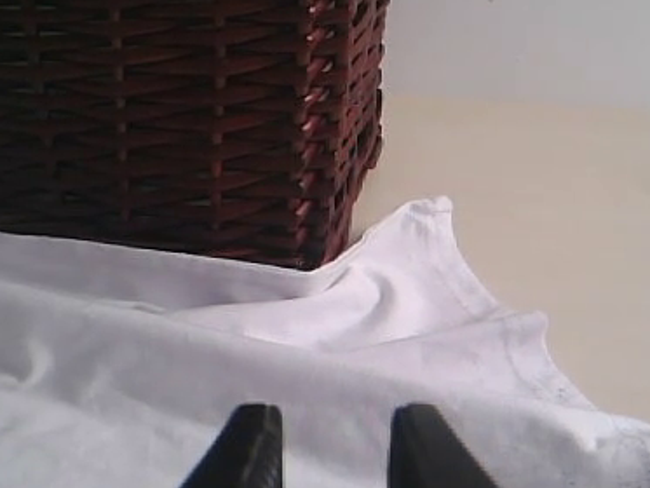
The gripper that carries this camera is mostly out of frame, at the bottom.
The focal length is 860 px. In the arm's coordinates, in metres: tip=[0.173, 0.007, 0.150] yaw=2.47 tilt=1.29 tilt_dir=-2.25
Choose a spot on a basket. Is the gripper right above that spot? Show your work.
Basket: at (100, 42)
Spot straight below the gripper: below the picture
Error right in the picture ≈ -0.092 m
Error up in the picture ≈ 0.256 m
Picture right, in the arm's axes = (cos(yaw), sin(yaw)) = (cos(2.47), sin(2.47)) = (-0.783, 0.622)
Picture up, in the arm's axes = (-sin(yaw), cos(yaw)) = (-0.622, -0.783)
Move = error right · picture right + error up · picture up = -0.092 · (-0.783, 0.622) + 0.256 · (-0.622, -0.783) = (-0.087, -0.258) m
Goal = tip + move = (0.173, 0.007) + (-0.087, -0.258) = (0.086, -0.251) m
Distance to move = √((-0.087)² + (-0.258)²) = 0.272 m
Lined up (within 0.02 m)? 0.272 ≥ 0.02, so no
